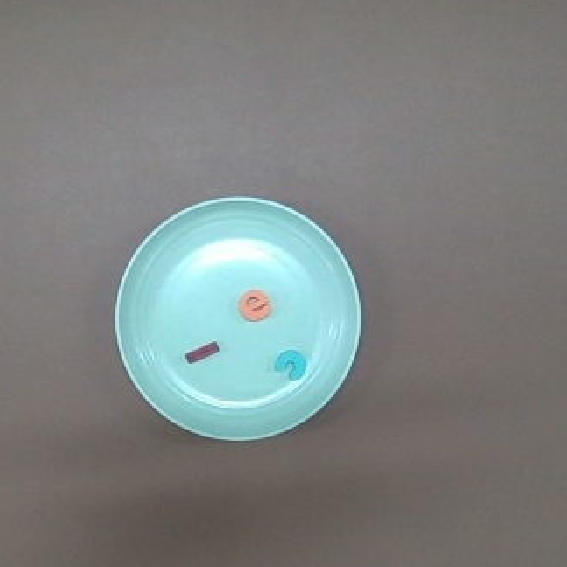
Q1. Can you estimate how wide the green plate actually is?
A1. About 0.198 metres, judging by the image.

